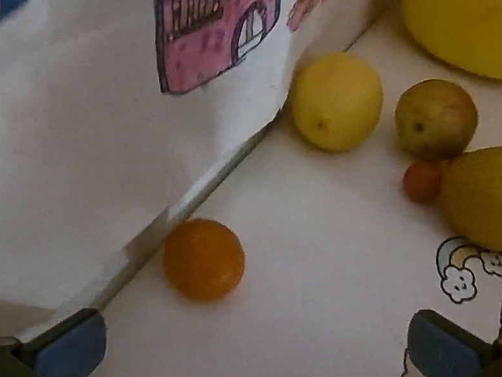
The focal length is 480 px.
Question: How wide should I open the fingers to get around the orange at (205, 258)? Use inches. Leave out the unit.
Answer: 1.3

Question: The yellow round fruit at (336, 95) to the yellow bowl at (457, 20), how far? Use inches. Leave out the unit.
Answer: 7.5

